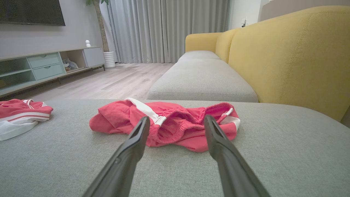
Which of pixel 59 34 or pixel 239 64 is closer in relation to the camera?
pixel 239 64

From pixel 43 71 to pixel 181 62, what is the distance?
1.86m

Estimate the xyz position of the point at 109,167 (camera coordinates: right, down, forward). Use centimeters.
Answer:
(-3.2, 2.8, 6.6)

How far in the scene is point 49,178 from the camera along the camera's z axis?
8.03 inches

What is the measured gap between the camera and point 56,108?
1.398 feet

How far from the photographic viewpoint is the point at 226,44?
1.56m

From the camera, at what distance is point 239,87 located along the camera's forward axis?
0.67 meters

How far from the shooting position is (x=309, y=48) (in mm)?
443

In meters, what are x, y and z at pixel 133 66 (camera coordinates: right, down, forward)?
(-1.047, -1.072, 3.335)

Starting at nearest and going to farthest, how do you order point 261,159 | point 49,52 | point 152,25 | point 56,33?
point 261,159, point 49,52, point 56,33, point 152,25

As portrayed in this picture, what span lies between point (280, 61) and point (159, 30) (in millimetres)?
3490

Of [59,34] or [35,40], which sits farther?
[59,34]

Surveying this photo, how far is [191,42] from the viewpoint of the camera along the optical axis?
2789 mm

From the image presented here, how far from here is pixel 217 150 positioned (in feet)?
0.26

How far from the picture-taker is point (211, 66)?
1.06m

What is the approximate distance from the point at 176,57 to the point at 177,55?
0.06m

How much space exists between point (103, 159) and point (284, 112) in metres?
0.47
